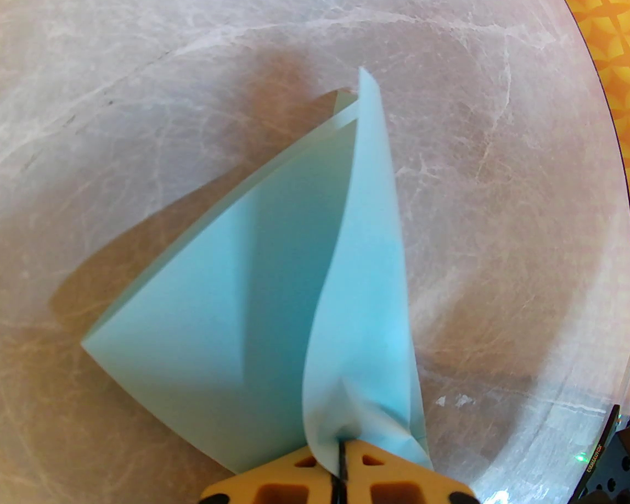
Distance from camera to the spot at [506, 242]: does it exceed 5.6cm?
Yes
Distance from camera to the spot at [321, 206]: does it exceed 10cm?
No
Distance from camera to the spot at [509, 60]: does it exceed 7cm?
Yes
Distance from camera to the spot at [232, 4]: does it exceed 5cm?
Yes
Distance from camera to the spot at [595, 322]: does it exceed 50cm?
No
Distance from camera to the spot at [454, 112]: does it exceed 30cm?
No
